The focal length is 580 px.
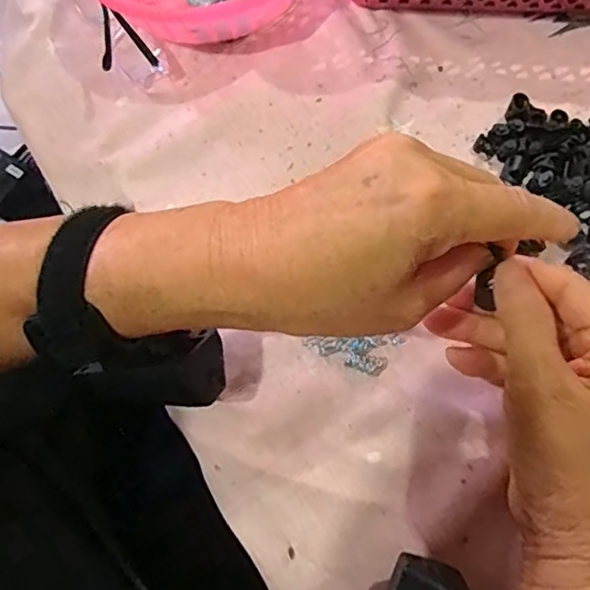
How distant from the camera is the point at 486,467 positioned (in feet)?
0.969

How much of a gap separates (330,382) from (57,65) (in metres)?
0.285

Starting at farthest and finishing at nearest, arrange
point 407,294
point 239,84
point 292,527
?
point 239,84 → point 292,527 → point 407,294

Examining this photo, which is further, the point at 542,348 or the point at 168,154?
the point at 168,154

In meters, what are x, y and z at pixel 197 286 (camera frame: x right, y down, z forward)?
(-0.036, -0.005, 0.224)

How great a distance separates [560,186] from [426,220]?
0.166 m

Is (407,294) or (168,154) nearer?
(407,294)

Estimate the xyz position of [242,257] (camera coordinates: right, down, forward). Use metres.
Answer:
(-0.019, -0.015, 0.219)

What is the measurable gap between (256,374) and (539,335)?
5.71 inches

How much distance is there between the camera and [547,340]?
0.792 ft

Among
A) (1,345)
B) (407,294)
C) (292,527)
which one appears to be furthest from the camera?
(292,527)

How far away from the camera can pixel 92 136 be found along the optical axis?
0.375m

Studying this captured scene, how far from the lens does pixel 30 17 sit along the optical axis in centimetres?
40.8

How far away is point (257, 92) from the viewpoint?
37.7 centimetres

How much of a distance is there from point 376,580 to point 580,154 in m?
0.245

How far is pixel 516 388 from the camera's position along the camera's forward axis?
0.791 ft

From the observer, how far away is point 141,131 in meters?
0.372

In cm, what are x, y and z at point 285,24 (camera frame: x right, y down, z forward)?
(-0.7, -19.2, 39.1)

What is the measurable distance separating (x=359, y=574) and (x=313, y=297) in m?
0.145

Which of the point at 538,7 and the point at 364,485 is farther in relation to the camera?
the point at 538,7

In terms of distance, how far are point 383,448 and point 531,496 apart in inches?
3.25

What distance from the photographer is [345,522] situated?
0.976 ft

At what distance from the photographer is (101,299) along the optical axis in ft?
0.763
